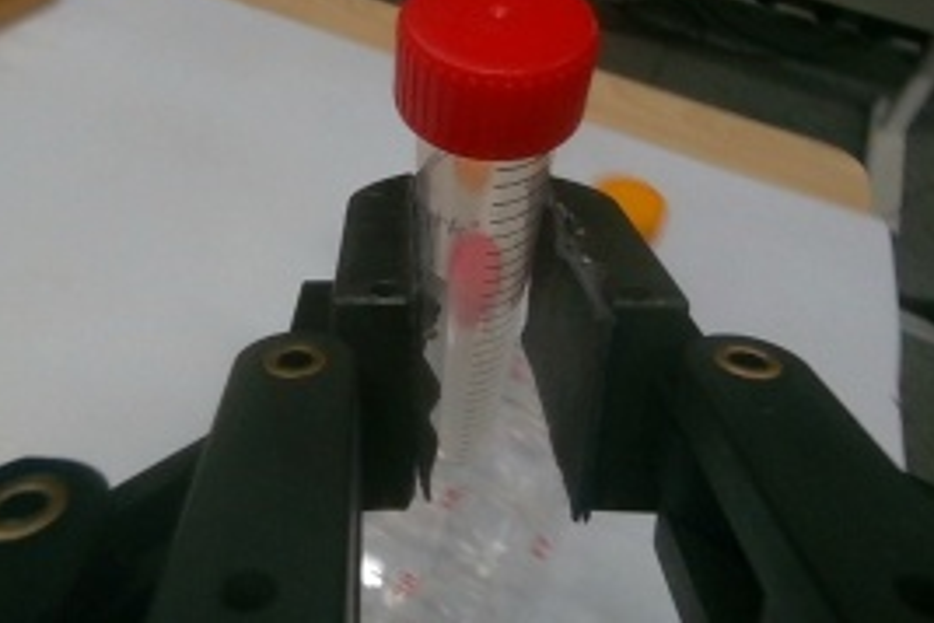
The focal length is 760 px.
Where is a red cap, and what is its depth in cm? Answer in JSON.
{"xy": [498, 26], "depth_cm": 6.8}
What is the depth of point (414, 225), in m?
0.09
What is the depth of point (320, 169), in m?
0.39
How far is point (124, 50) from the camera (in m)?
0.45
